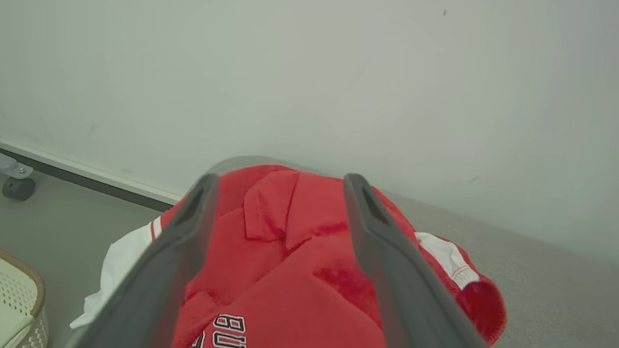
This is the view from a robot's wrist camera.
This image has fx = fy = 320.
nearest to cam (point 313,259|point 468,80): point 313,259
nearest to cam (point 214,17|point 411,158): point 214,17
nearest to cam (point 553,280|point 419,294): point 419,294
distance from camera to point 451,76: 48 cm
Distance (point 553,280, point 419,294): 45 cm
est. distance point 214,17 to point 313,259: 41 cm
